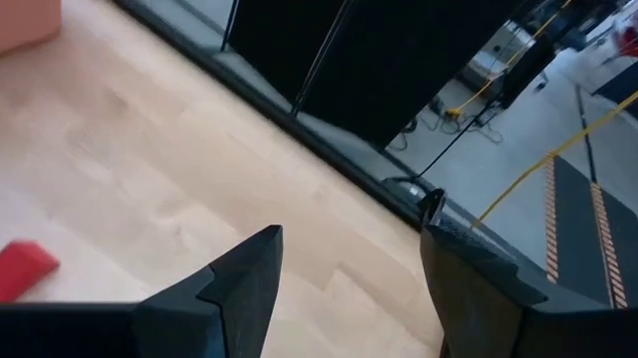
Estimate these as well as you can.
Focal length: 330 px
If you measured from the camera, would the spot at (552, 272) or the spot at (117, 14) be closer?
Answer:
the spot at (117, 14)
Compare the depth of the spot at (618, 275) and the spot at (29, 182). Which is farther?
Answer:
the spot at (618, 275)
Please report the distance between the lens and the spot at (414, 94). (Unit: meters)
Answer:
~1.508 metres
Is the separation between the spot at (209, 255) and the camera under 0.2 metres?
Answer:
nope
